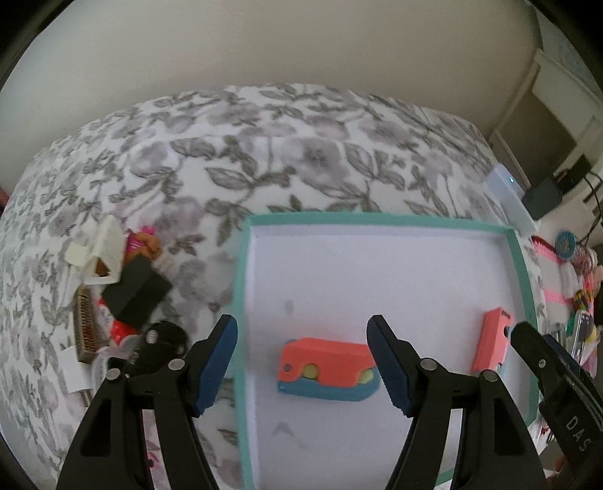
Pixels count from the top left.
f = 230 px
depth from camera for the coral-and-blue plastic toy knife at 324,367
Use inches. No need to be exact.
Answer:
5 in
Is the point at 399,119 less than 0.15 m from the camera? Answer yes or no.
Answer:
No
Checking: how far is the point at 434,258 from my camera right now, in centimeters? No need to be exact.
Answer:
20 cm
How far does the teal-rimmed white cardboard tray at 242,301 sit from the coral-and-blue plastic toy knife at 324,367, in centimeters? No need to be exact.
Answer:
7 cm
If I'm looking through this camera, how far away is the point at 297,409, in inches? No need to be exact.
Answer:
6 in
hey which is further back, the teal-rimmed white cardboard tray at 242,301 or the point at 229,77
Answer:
The point at 229,77
